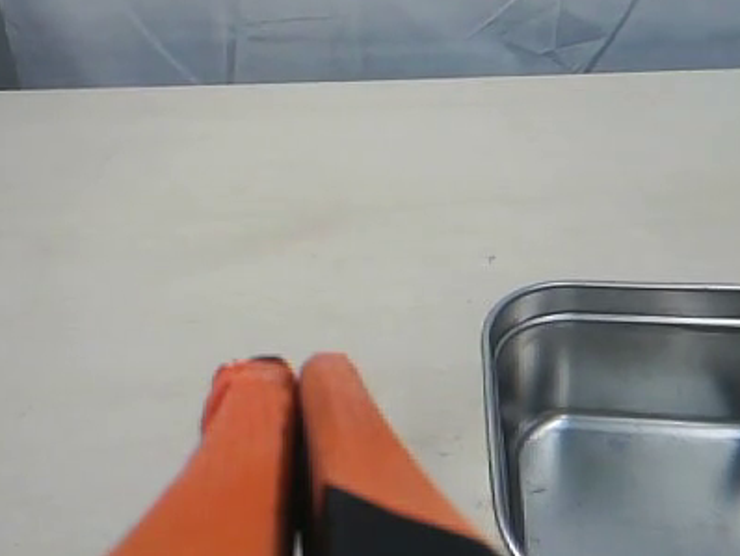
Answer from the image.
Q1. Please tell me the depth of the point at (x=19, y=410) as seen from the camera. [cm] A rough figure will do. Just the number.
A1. 40

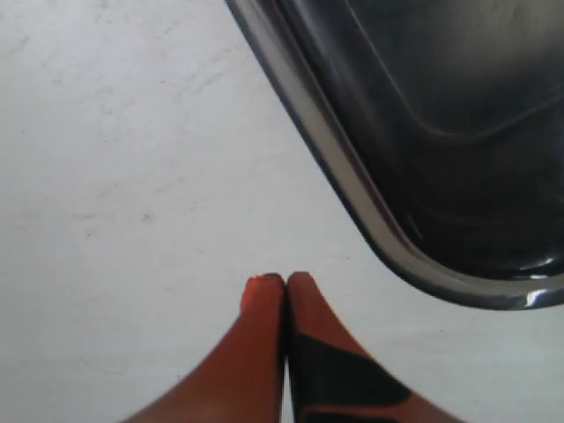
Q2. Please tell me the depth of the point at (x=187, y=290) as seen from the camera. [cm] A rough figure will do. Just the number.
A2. 23

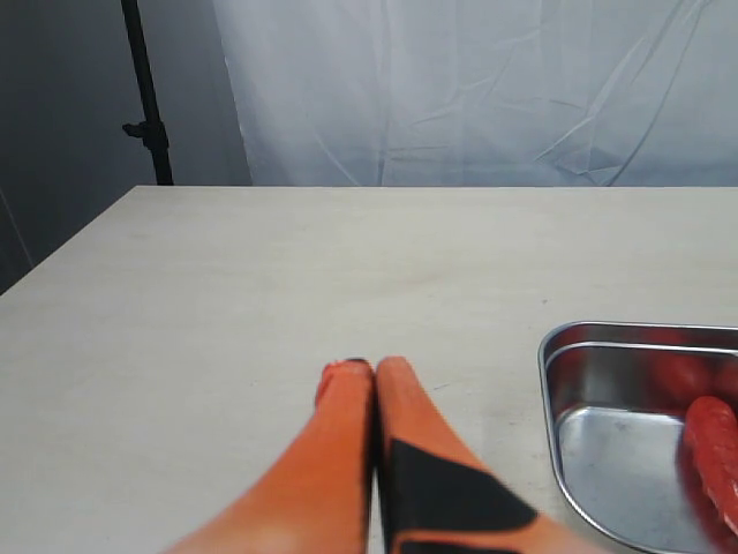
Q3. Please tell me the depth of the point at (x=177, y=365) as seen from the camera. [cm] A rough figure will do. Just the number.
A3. 43

